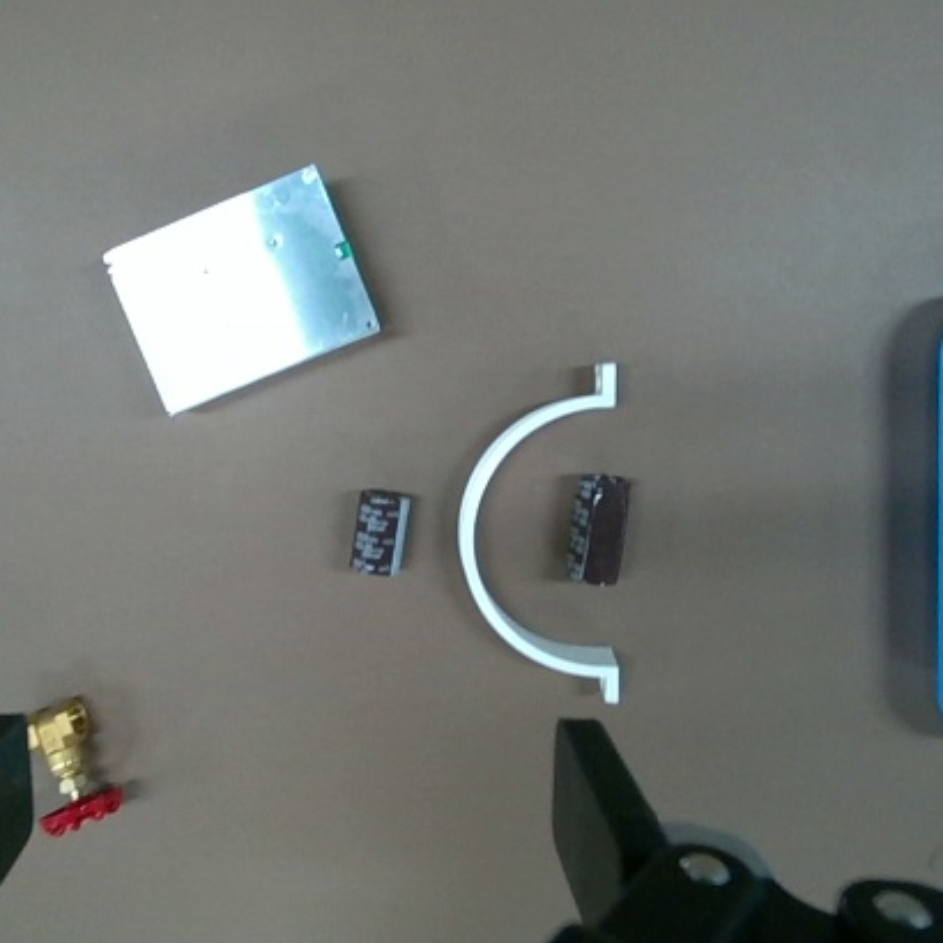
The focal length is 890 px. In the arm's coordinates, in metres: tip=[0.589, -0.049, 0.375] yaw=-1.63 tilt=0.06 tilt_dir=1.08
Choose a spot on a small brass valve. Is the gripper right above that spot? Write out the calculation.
Small brass valve: pixel (72, 767)
Where the gripper would land: (364, 498)
Gap right in the image: about -0.185 m
Gap up in the image: about -0.166 m
Image right, in the arm's axes = (cos(yaw), sin(yaw)) = (cos(-1.63), sin(-1.63)) = (-0.059, -0.998)
Image up, in the arm's axes = (-sin(yaw), cos(yaw)) = (0.998, -0.059)
Move = gap right * image right + gap up * image up = -0.185 * (-0.059, -0.998) + (-0.166) * (0.998, -0.059) = (-0.155, 0.194) m
Goal = tip + move = (0.589, -0.049) + (-0.155, 0.194) = (0.434, 0.145) m
Distance to move = sqrt((-0.155)^2 + 0.194^2) = 0.248 m
Lined up (within 0.02 m)? 0.248 >= 0.02, so no
